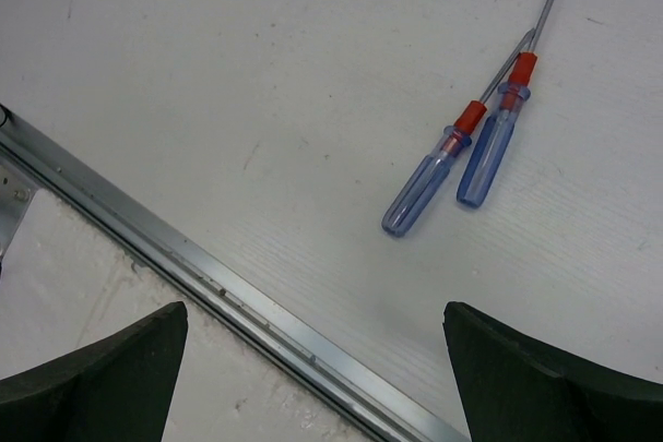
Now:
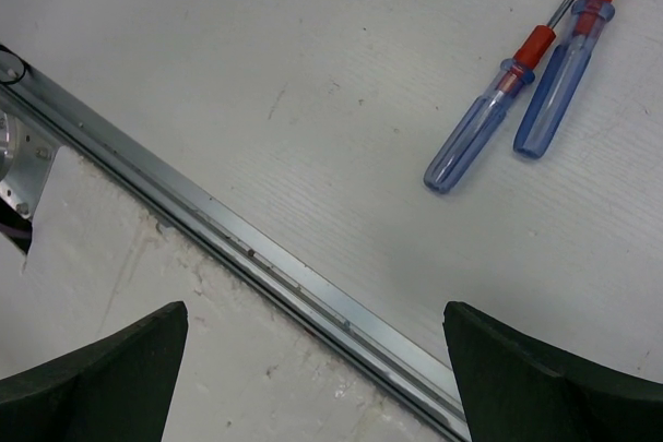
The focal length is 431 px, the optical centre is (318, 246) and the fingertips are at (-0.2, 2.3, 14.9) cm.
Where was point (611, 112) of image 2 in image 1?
[533, 171]
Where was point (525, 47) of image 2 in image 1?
[463, 117]
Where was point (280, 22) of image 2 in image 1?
[256, 87]
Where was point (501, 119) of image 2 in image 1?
[446, 174]
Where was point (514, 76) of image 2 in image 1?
[455, 140]
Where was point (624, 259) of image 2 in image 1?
[550, 293]
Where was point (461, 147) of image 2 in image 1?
[413, 197]
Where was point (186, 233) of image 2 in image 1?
[160, 272]
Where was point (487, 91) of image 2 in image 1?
[434, 151]
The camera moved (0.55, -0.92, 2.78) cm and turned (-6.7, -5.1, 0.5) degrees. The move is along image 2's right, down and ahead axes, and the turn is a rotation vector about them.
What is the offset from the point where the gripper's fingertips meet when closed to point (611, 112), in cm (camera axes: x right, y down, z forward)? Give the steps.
Same point in image 1: (533, 171)
Lens distortion: small, but there's too little parallax to triangulate reliably
Depth: about 22.5 cm
Right of the camera: about 15.5 cm
Down from the camera: about -7.1 cm
Offset = (right, down, depth) - fingertips = (15.5, -7.1, 22.5) - (-0.2, 2.3, 14.9) = (15.7, -9.4, 7.6) cm
Would closing now pinch that exact spot? no
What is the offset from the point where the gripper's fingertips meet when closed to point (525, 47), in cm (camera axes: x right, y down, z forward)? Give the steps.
Same point in image 1: (463, 117)
Lens distortion: small, but there's too little parallax to triangulate reliably
Depth: about 22.8 cm
Right of the camera: about 11.1 cm
Down from the camera: about -10.7 cm
Offset = (right, down, depth) - fingertips = (11.1, -10.7, 22.8) - (-0.2, 2.3, 14.9) = (11.3, -13.0, 7.9) cm
Would closing now pinch that exact spot? no
